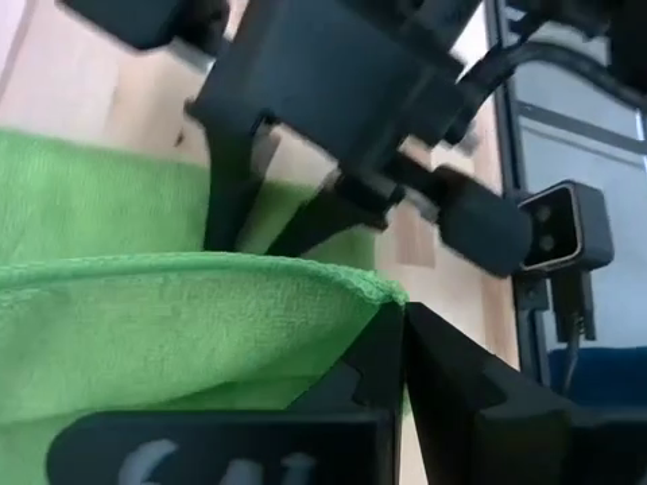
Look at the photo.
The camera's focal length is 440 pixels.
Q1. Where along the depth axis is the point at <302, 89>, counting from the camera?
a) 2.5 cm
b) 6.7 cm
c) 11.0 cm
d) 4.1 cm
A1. c

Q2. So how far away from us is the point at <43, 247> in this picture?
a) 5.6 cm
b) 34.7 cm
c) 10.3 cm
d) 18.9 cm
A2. d

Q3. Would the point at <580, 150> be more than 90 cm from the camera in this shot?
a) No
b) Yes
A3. b

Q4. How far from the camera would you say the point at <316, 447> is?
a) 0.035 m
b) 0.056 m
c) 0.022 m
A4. a

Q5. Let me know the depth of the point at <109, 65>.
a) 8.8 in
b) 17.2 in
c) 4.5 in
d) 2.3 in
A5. a

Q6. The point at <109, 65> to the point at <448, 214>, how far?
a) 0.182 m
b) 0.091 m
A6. a

